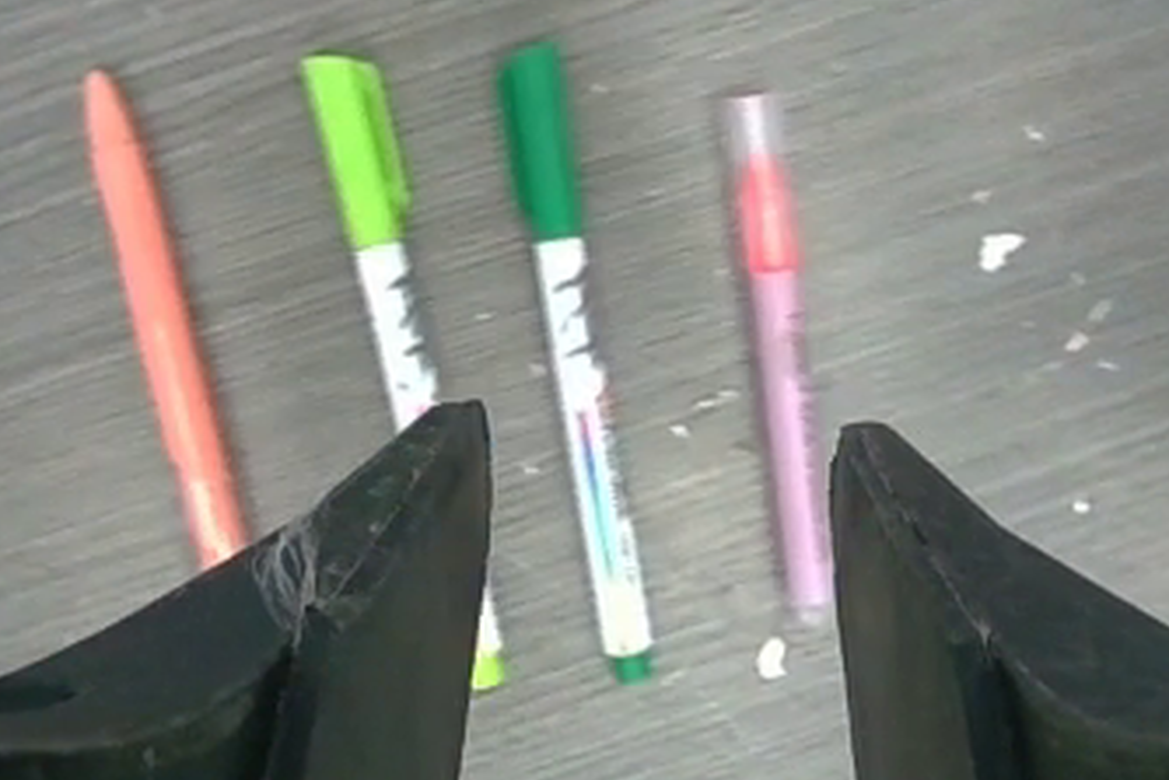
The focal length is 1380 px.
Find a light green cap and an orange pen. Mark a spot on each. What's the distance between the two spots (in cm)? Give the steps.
Light green cap: pixel (351, 106), depth ≈ 28.8 cm
Orange pen: pixel (117, 152), depth ≈ 28.6 cm
Offset in the image plane ≈ 5.0 cm
Depth offset = 28.8 - 28.6 = 0.2 cm
Straight-line distance = √(offset in the image plane² + depth offset²) = √(5.0² + 0.2²) = 5.0 cm
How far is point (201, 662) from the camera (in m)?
0.079
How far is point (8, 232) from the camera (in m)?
0.293
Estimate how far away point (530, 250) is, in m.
0.302
